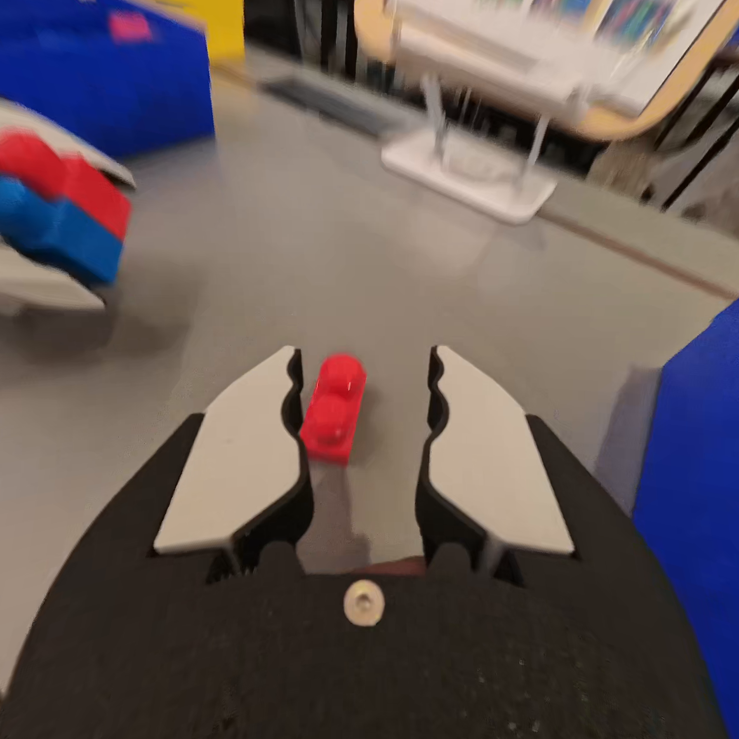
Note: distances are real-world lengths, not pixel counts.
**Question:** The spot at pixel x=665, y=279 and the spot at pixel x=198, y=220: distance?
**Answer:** Approximately 51.6 cm.

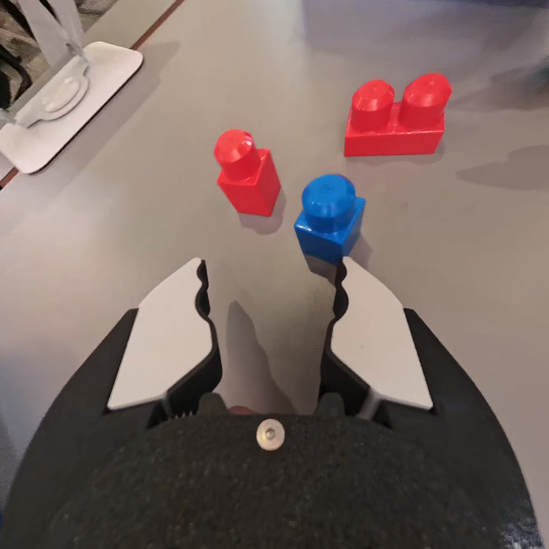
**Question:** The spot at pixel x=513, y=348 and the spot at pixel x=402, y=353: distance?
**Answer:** Approximately 10.2 cm.

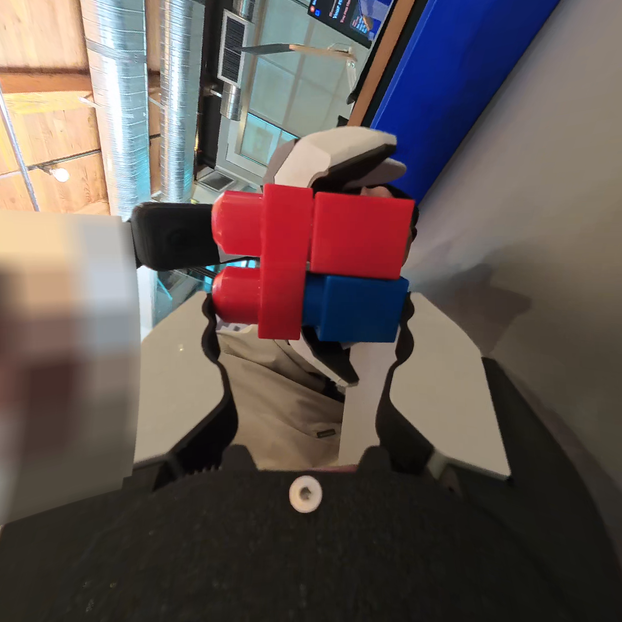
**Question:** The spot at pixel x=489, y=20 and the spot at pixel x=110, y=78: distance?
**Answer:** Approximately 318.4 cm.

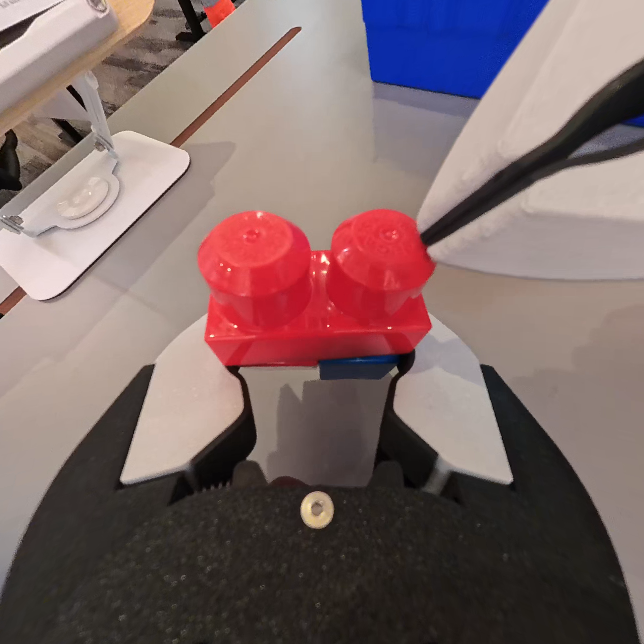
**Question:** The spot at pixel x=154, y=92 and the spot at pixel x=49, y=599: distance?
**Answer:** Approximately 56.8 cm.

